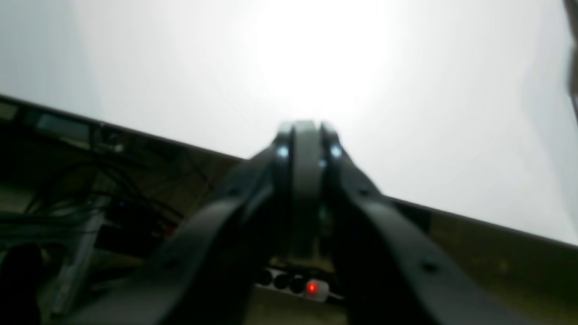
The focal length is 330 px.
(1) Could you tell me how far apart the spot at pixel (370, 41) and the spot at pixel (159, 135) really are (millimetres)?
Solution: ~162 millimetres
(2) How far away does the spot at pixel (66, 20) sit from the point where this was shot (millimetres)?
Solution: ~254 millimetres
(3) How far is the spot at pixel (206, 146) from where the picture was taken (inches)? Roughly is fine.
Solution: ~9 inches
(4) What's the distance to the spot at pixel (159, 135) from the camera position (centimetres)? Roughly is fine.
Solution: ~22 centimetres
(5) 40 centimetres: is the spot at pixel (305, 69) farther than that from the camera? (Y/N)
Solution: N
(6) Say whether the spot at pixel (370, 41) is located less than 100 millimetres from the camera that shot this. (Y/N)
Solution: N
